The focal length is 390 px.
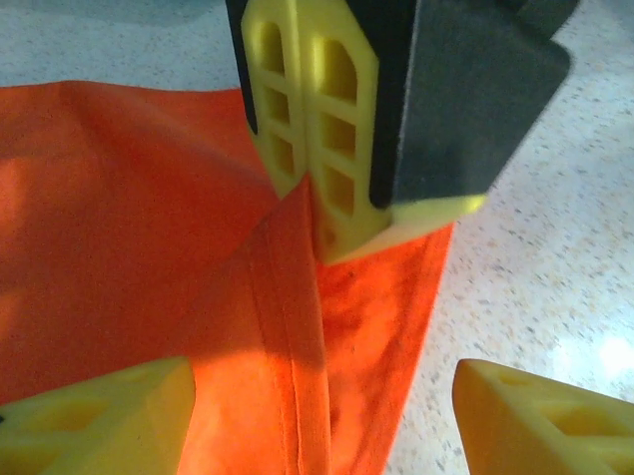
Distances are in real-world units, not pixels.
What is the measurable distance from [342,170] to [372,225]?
0.01 metres

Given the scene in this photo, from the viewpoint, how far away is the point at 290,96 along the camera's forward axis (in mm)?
77

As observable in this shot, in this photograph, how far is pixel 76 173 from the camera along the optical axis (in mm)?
296

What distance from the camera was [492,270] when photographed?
246 mm

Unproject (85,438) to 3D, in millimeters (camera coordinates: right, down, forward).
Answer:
(-35, 30, 58)

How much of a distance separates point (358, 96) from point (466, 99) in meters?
0.02

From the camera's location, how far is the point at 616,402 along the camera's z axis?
6.8 centimetres

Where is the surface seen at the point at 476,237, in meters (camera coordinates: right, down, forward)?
(0.106, 0.000, 0.258)

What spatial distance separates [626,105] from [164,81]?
0.39 m

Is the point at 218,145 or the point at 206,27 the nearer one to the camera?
the point at 218,145

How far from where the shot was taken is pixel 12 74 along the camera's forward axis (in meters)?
0.38

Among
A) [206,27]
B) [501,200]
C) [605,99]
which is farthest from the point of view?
[206,27]

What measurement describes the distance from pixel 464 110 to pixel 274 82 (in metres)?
0.04

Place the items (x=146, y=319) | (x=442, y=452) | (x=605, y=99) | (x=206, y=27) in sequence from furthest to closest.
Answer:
(x=206, y=27)
(x=605, y=99)
(x=146, y=319)
(x=442, y=452)

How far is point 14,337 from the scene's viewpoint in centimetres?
23.5

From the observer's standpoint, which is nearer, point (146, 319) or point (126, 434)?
point (126, 434)

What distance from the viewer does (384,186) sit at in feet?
0.22

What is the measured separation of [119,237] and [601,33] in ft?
1.43

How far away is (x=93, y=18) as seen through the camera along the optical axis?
41.2cm

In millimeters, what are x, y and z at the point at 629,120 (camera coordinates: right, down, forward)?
(239, -90, 295)

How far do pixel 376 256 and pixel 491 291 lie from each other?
0.07m

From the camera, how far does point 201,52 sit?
37.1 cm

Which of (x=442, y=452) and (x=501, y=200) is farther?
(x=501, y=200)
